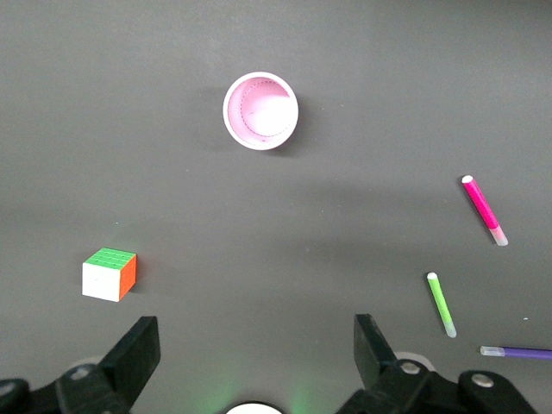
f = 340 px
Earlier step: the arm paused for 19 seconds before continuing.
Query: How much farther off is the colour cube at (110, 272) than the spot at pixel (23, 394)? Tell me briefly.
Result: 42.8 cm more distance.
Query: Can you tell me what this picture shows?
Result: A black two-fingered gripper is over a grey surface with a pink cup, a puzzle cube with white, green and orange faces, and three pens in pink, green and purple.
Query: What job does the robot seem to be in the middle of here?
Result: Unclear, perhaps tidying small items
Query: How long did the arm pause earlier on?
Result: The arm paused for 19 seconds.
